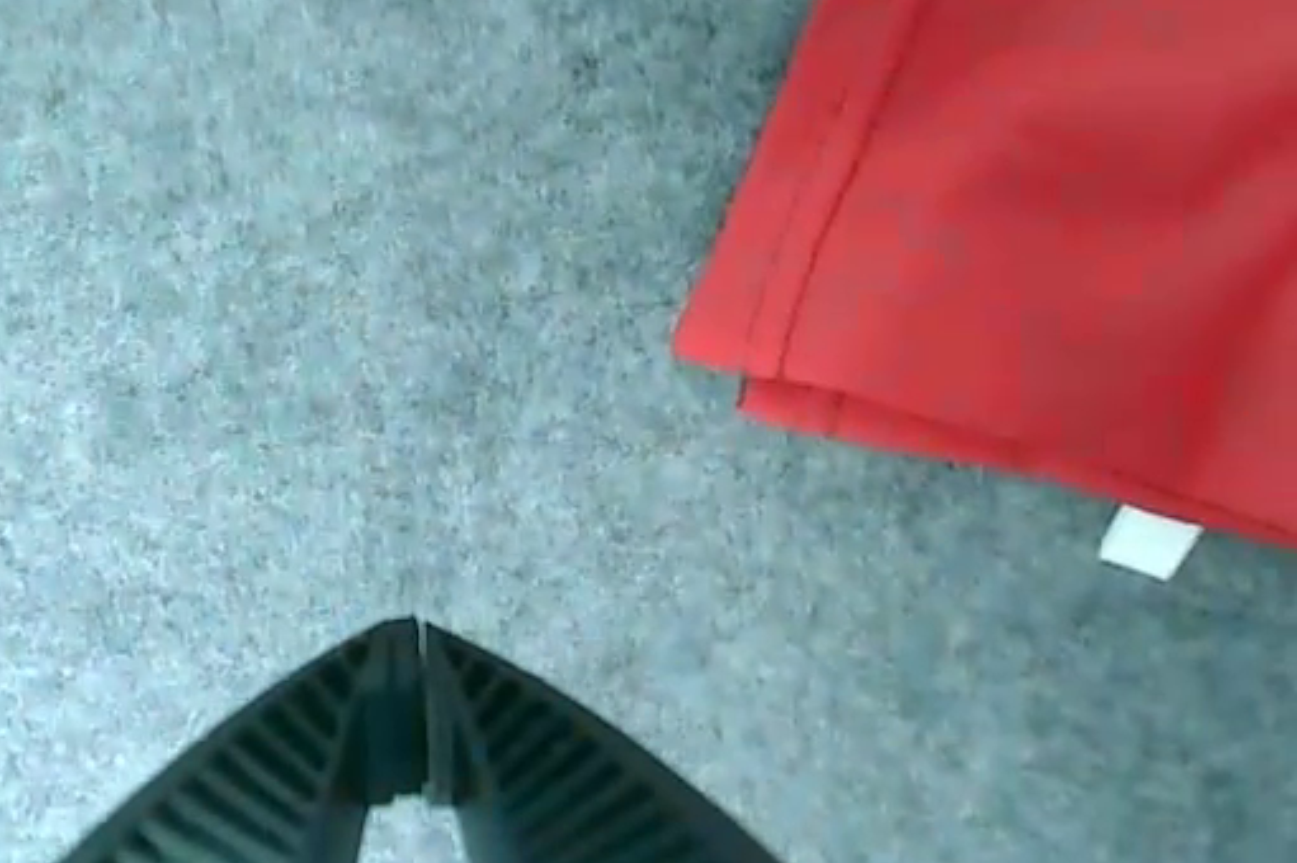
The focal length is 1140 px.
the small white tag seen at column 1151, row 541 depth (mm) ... 222
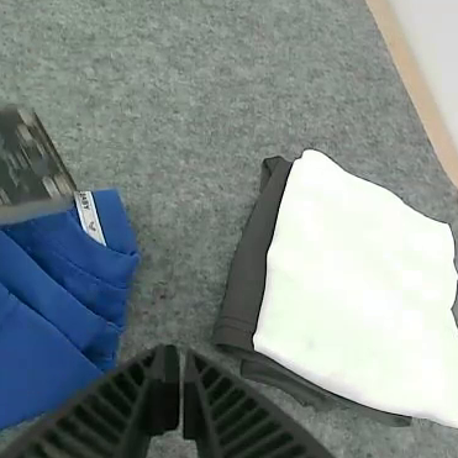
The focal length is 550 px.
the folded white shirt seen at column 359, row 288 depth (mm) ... 377
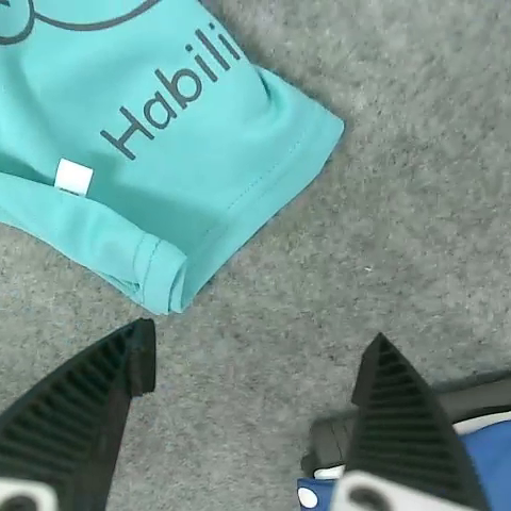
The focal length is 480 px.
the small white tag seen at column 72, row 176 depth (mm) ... 199
